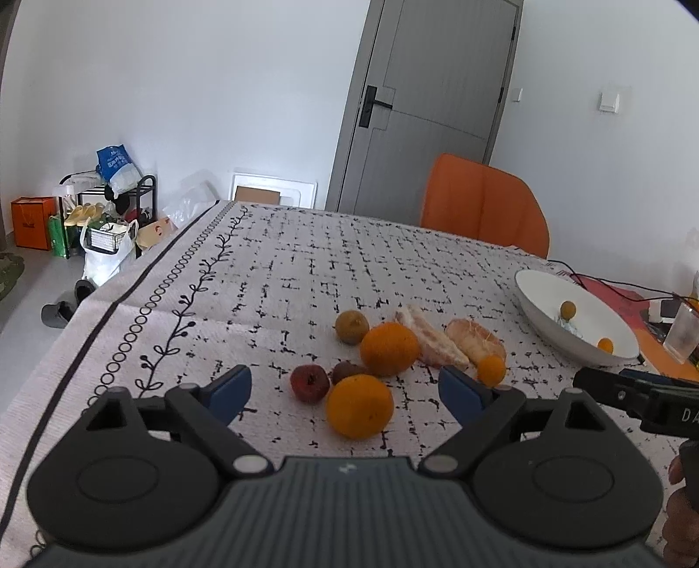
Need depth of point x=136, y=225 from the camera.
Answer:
approximately 134.9cm
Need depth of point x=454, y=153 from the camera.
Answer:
approximately 166.4cm
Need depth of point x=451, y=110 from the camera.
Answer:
approximately 153.4cm
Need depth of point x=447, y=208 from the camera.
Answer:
approximately 79.3cm
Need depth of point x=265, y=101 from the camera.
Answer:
approximately 144.5cm
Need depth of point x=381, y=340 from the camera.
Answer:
approximately 22.3cm
